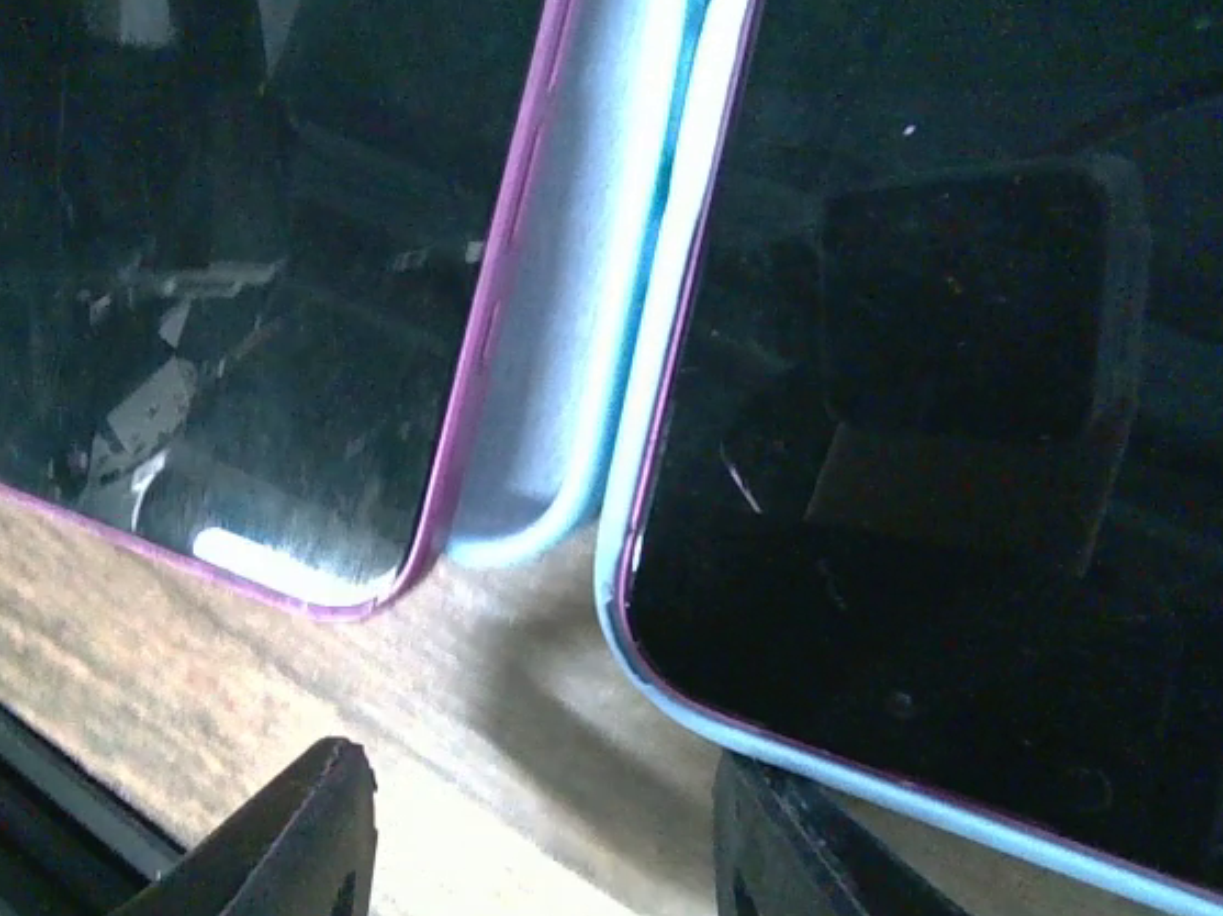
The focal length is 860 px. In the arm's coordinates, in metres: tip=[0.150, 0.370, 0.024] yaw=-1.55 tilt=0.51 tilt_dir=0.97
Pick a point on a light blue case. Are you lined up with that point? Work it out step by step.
Light blue case: at (532, 482)
Spot straight below the gripper: (583, 750)
Offset right in the picture ≈ -0.002 m
Offset up in the picture ≈ 0.035 m
Picture right, in the arm's axes = (cos(yaw), sin(yaw)) = (cos(-1.55), sin(-1.55)) = (0.021, -1.000)
Picture up, in the arm's axes = (-sin(yaw), cos(yaw)) = (1.000, 0.021)
Move = offset right * picture right + offset up * picture up = -0.002 * (0.021, -1.000) + 0.035 * (1.000, 0.021) = (0.035, 0.003) m
New position = tip + move = (0.150, 0.370) + (0.035, 0.003) = (0.185, 0.373) m
Length of the move = sqrt(0.035^2 + 0.003^2) = 0.035 m
Lined up (within 0.02 m)? 0.035 >= 0.02, so no
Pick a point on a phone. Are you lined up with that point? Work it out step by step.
Phone: at (220, 185)
Spot straight below the gripper: (583, 750)
Offset right in the picture ≈ -0.030 m
Offset up in the picture ≈ 0.066 m
Picture right, in the arm's axes = (cos(yaw), sin(yaw)) = (cos(-1.55), sin(-1.55)) = (0.021, -1.000)
Picture up, in the arm's axes = (-sin(yaw), cos(yaw)) = (1.000, 0.021)
Move = offset right * picture right + offset up * picture up = -0.030 * (0.021, -1.000) + 0.066 * (1.000, 0.021) = (0.065, 0.031) m
New position = tip + move = (0.150, 0.370) + (0.065, 0.031) = (0.215, 0.401) m
Length of the move = sqrt(0.065^2 + 0.031^2) = 0.072 m
Lined up (within 0.02 m)? 0.072 >= 0.02, so no
